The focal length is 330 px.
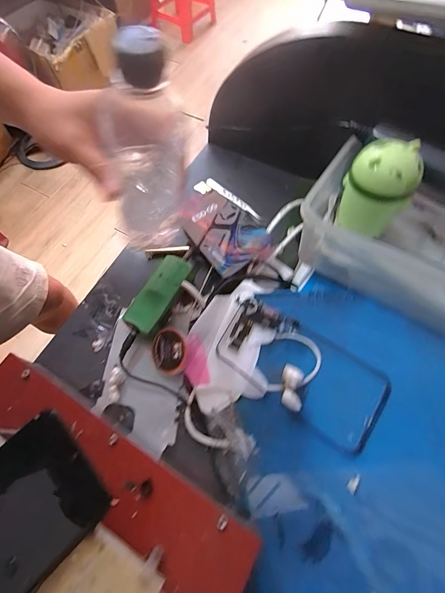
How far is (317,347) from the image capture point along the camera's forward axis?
0.329 metres

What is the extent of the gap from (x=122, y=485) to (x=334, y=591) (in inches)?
6.76

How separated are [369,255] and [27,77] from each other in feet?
1.227

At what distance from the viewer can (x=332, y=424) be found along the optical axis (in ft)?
1.005

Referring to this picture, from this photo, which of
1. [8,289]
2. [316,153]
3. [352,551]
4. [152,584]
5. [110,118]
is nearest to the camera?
[152,584]

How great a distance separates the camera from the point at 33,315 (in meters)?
0.620

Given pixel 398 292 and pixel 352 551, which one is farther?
pixel 398 292

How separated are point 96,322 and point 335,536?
0.307 meters

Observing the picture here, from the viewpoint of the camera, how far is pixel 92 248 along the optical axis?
133.4 cm

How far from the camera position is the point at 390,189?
0.898ft

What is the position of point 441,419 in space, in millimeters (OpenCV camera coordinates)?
(165, 90, 282)

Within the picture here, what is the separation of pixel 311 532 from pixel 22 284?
569mm

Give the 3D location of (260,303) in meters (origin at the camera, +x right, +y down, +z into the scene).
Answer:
(0.038, 0.004, 0.354)

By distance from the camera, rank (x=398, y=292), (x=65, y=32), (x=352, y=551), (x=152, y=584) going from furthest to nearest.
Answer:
(x=65, y=32)
(x=398, y=292)
(x=352, y=551)
(x=152, y=584)

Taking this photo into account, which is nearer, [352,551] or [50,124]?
[50,124]

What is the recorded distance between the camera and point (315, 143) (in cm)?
44.6

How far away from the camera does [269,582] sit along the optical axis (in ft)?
0.978

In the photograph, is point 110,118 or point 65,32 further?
point 65,32

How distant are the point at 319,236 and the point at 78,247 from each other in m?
1.240

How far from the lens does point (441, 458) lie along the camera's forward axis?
0.271 m

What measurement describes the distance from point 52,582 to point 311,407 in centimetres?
22.0

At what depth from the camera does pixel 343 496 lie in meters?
0.291

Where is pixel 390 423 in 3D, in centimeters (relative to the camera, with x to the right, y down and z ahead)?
(13.3, 9.8, 29.3)
